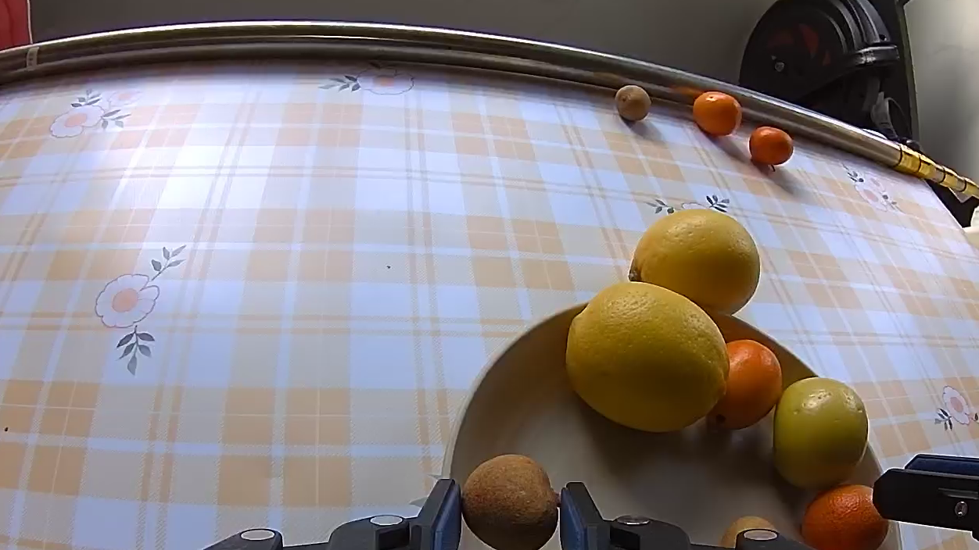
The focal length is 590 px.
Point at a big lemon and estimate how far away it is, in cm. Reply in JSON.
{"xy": [645, 358], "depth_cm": 20.0}
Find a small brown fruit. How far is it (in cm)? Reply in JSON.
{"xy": [507, 496], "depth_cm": 14.2}
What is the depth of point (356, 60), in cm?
37.3
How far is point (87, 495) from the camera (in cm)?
16.9
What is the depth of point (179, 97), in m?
0.312
